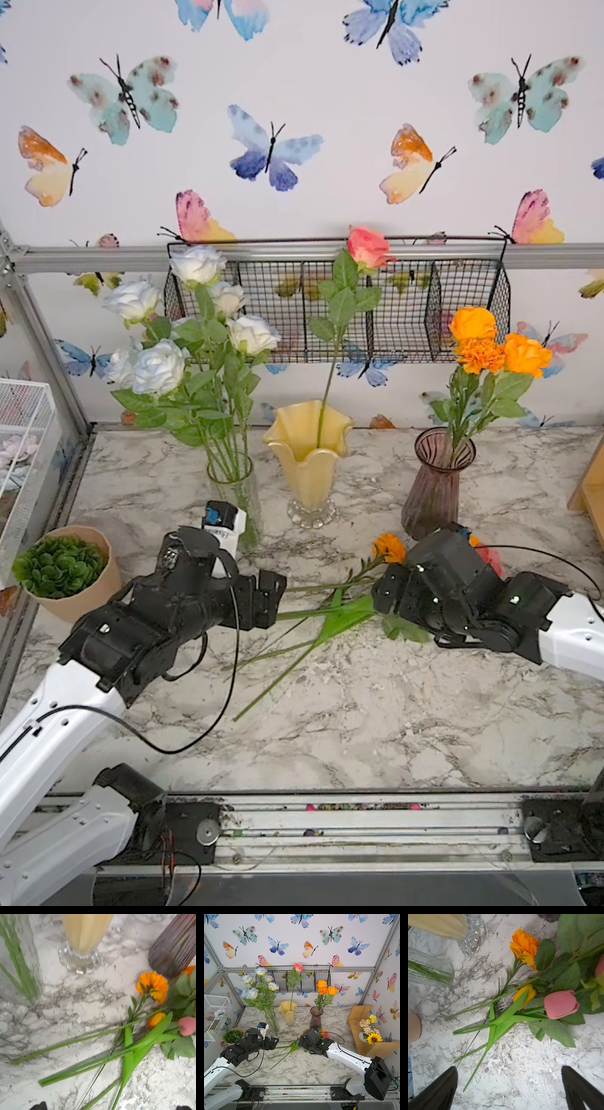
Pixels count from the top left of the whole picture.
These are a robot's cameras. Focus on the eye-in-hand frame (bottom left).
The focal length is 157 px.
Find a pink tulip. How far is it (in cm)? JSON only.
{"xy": [189, 1025], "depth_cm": 32.9}
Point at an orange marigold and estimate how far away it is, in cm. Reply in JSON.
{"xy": [155, 986], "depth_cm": 35.1}
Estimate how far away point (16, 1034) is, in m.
0.28
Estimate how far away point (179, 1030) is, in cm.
33.2
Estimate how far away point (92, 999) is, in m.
0.35
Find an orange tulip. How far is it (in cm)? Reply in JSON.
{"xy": [156, 1019], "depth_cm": 33.9}
